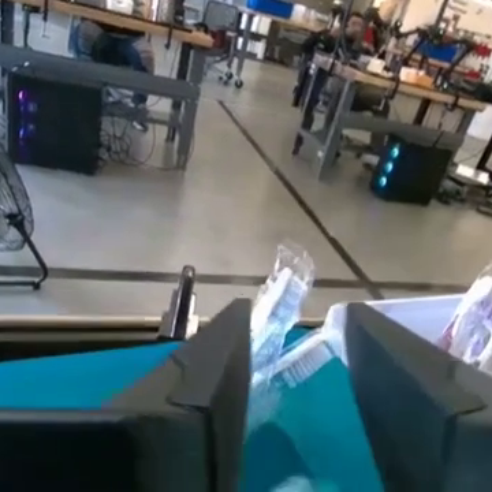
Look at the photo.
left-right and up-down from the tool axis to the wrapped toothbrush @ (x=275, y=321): 0.1 cm left, 5.3 cm down
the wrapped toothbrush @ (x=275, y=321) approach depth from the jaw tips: 9.7 cm
